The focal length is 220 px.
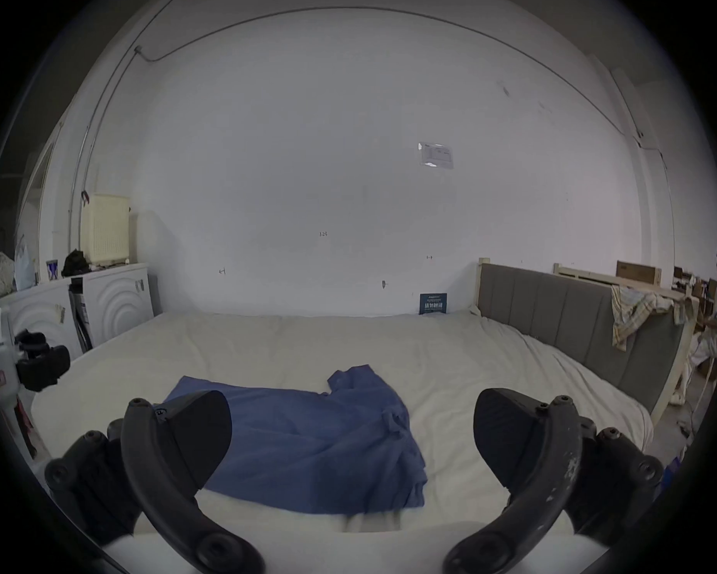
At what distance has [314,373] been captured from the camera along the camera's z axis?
622mm

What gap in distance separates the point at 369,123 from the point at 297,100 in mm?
492

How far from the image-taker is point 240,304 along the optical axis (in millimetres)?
1205

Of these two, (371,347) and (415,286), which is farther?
(415,286)

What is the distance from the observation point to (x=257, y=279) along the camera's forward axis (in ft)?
3.897

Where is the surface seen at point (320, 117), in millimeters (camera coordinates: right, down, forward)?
(-222, -1015, 1041)

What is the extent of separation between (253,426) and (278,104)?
5.258ft

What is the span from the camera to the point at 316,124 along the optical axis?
3.444 ft

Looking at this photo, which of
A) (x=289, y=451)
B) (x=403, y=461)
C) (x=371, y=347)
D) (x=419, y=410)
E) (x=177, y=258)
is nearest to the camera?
(x=403, y=461)

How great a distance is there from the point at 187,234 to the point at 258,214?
540 mm

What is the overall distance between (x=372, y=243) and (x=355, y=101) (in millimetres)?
919

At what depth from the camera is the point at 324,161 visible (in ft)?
3.599

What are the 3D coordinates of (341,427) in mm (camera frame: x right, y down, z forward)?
(-36, 303, 410)

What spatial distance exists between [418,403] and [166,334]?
1.086 meters

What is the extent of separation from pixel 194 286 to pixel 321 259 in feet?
2.895

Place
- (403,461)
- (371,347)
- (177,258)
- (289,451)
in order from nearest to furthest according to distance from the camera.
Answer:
(403,461) → (289,451) → (371,347) → (177,258)

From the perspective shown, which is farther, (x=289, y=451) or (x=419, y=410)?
(x=419, y=410)

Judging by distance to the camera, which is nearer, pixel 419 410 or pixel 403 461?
pixel 403 461

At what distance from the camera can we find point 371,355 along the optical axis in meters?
0.740

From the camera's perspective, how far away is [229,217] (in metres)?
1.116

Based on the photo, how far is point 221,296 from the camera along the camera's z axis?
3.908ft

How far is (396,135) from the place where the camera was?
1.089m

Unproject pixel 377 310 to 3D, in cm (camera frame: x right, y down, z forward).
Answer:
(11.0, 13.7, 125.7)
